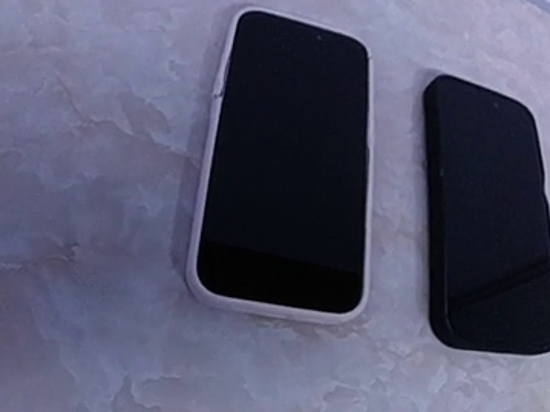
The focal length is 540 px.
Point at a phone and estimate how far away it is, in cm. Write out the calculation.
Position in the image: (279, 244)
Opposite edges: (204, 153), (369, 177)
Apparent size = √((369 - 204)² + (177 - 153)²) = 167 px
True size ≈ 7.4 cm
Distance from the camera = focal length × true size / apparent size = 540 × 7.4 / 167 = 23.9 cm
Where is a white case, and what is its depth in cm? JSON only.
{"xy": [238, 305], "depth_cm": 20.7}
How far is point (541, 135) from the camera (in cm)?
31.9
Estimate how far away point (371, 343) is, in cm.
23.3
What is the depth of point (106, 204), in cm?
21.0
